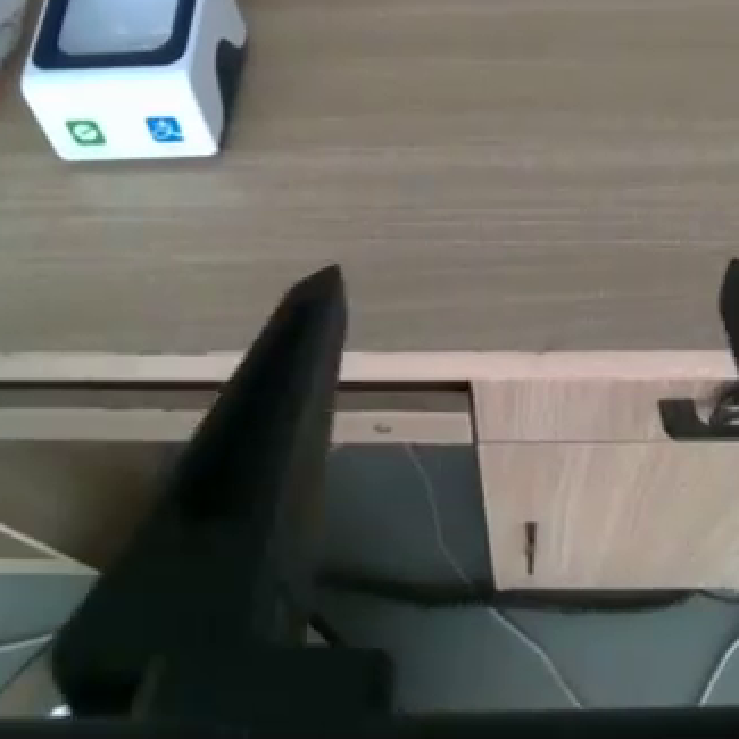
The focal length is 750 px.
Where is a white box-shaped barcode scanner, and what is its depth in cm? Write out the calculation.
Location: (130, 67)
Endpoints: (29, 56), (245, 48)
Apparent span = √((245 − 29)² + (56 − 48)²) = 216 px
Physical span ≈ 12.0 cm
Depth = focal length × physical span ÷ apparent span = 750 × 12.0 ÷ 216 = 41.7 cm
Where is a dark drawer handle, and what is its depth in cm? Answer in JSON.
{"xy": [710, 412], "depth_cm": 43.6}
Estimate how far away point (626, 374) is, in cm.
38.0
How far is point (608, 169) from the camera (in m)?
0.431
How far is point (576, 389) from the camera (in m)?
0.425
